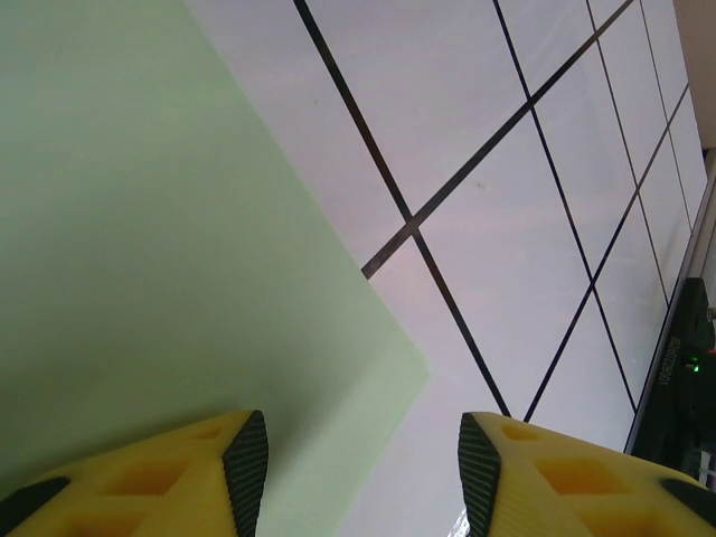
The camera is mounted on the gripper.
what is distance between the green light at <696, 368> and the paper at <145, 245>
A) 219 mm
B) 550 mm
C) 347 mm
C
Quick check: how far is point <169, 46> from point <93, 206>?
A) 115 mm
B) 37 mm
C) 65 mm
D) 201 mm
B
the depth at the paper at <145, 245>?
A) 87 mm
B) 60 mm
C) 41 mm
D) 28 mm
A
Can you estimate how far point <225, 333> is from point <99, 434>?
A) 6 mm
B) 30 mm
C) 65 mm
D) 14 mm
B
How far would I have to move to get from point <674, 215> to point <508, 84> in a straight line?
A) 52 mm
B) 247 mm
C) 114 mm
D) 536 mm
B
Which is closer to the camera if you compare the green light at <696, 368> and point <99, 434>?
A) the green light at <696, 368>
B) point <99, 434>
B
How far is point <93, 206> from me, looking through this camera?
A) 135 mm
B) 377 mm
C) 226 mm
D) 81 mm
D
